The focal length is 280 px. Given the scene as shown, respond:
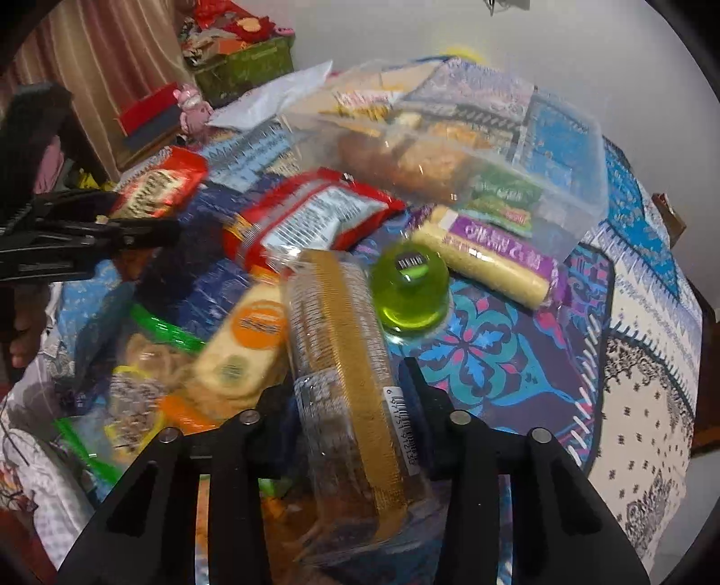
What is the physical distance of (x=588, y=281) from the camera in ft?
0.53

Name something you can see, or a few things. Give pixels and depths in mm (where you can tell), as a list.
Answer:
- red packet (157, 189): 141 mm
- striped curtain (103, 59)
- pink figurine (194, 108): 695 mm

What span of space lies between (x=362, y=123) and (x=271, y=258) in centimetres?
11.1

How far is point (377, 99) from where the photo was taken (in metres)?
0.20

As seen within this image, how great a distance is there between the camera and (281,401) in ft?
0.29

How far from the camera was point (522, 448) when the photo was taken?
0.209 ft

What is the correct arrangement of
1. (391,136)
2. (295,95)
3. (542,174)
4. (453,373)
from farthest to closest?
(295,95)
(542,174)
(391,136)
(453,373)

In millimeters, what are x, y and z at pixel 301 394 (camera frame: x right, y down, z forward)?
(-18, 35, 96)

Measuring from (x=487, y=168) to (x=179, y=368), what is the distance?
0.639 feet

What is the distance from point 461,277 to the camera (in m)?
0.17

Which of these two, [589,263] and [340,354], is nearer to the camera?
[340,354]

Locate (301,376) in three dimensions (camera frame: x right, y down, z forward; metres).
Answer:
(-0.019, 0.029, 0.100)

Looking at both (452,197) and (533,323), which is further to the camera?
(452,197)

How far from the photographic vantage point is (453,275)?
0.17 metres

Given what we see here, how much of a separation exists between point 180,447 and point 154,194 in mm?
160

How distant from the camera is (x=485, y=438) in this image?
0.07 metres

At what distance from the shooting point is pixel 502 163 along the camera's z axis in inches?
5.00

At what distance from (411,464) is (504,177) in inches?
5.96
